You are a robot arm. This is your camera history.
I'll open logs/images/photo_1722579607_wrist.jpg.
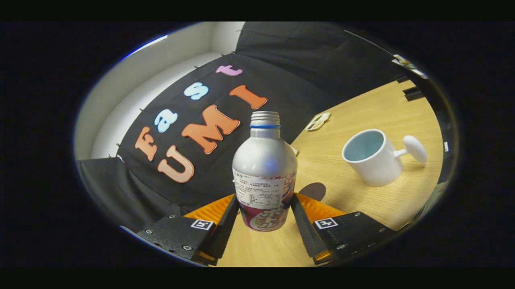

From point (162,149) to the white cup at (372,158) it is 36 in.
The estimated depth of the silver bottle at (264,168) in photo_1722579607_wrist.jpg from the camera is 4 in.
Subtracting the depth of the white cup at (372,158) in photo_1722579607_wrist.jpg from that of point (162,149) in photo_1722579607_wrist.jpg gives 22 in.
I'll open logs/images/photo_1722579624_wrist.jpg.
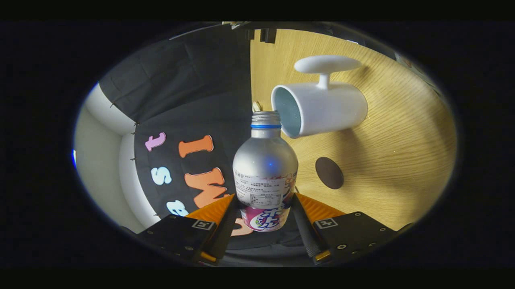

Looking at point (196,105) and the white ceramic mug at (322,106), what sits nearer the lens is the white ceramic mug at (322,106).
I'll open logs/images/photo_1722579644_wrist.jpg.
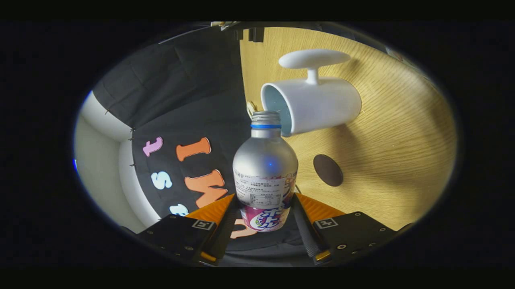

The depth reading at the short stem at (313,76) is 3 in.
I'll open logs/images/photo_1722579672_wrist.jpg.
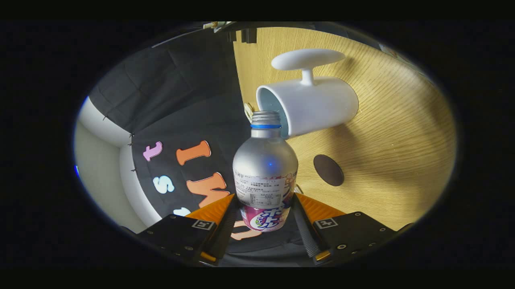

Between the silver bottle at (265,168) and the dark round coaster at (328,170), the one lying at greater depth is the dark round coaster.
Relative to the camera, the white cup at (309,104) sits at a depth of 3 in.
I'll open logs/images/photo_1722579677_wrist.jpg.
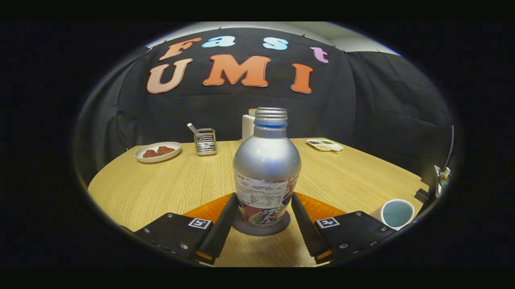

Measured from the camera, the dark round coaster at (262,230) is 5 in away.
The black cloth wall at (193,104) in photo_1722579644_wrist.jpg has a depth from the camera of 28 in.
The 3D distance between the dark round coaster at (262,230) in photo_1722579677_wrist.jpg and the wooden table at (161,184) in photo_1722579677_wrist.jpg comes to 10 in.
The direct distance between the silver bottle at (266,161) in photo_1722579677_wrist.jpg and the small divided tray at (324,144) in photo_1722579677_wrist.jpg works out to 21 in.
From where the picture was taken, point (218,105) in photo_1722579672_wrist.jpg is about 29 in away.
